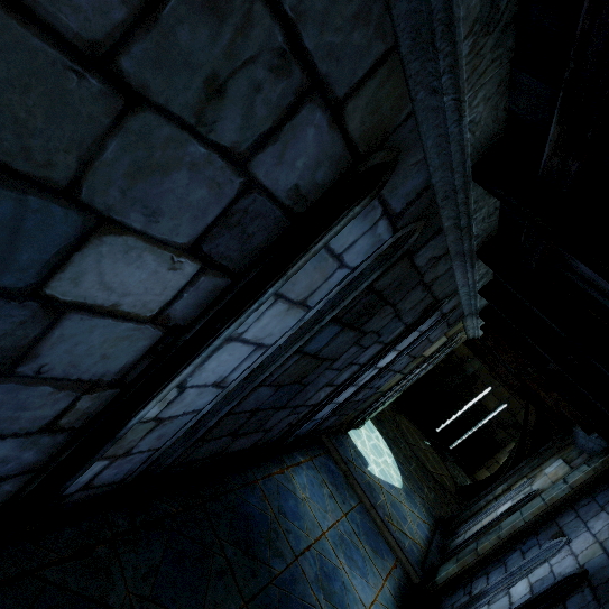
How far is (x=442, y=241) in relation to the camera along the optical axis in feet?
11.1

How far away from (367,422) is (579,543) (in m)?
6.63

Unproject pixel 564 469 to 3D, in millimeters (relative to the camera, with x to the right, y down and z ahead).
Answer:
(5165, 3253, 7158)

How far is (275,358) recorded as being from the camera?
325cm

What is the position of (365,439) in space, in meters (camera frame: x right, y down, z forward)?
(1.64, 3.58, 9.79)

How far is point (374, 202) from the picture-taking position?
2.23 meters

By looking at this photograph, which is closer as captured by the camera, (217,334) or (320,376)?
(217,334)

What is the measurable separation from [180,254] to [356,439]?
8.65 metres

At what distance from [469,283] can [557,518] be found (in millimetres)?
3878

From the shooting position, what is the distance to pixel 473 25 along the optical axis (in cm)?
138

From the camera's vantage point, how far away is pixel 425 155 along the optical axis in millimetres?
2128

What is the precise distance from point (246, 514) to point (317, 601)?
1.33 meters

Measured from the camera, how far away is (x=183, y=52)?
3.44 feet

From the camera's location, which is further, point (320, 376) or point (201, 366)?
point (320, 376)

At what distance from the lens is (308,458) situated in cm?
679

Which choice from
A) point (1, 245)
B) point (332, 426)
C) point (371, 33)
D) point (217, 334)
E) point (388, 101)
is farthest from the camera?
point (332, 426)

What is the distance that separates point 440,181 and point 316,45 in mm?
1519

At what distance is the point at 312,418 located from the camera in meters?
5.99

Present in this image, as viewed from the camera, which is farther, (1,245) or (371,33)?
(371,33)

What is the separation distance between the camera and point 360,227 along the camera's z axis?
92.9 inches

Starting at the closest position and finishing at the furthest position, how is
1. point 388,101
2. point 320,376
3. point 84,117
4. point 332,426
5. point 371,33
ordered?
point 84,117 → point 371,33 → point 388,101 → point 320,376 → point 332,426

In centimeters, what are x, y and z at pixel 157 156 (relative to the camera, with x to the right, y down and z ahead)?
(-52, -52, 125)

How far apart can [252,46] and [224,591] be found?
4.53 metres
